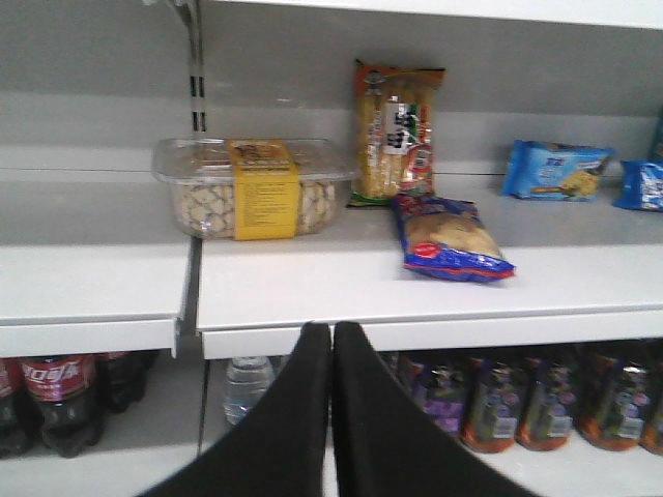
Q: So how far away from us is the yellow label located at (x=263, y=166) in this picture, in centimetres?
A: 56.4 centimetres.
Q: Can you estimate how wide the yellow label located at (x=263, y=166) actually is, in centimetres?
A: 6.9 centimetres.
